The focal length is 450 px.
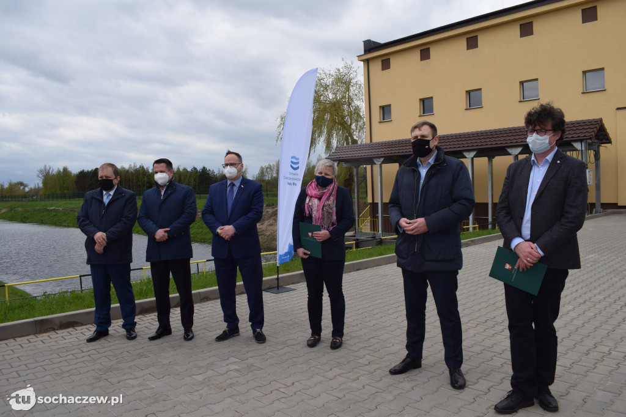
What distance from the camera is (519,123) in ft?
81.7

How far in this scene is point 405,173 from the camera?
4191 mm

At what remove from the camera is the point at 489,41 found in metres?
26.2

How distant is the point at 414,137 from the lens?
4.01 meters

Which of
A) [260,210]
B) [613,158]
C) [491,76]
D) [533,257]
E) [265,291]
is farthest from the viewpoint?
[491,76]

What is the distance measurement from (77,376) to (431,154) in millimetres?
3948

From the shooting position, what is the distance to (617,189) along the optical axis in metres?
21.9

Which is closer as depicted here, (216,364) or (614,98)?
(216,364)

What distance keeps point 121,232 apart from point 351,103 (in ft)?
102

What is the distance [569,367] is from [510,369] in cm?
55

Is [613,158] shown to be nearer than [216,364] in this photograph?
No

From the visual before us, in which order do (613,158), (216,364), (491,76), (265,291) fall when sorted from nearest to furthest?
(216,364), (265,291), (613,158), (491,76)

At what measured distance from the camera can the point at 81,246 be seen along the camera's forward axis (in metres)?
32.4

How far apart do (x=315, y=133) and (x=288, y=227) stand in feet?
89.3

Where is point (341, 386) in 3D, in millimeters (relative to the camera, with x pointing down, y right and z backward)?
(1549, 247, -3869)

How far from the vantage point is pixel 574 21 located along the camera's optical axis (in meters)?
23.2

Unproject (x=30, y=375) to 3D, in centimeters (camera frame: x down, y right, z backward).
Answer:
(162, -274, -432)

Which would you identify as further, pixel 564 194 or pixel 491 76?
pixel 491 76

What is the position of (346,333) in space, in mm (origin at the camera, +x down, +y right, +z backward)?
(1522, 413, -5418)

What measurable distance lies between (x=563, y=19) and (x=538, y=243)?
2553cm

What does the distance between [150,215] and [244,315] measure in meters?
1.95

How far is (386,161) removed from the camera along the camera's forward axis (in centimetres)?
2277

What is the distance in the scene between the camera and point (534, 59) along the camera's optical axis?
24.5 m
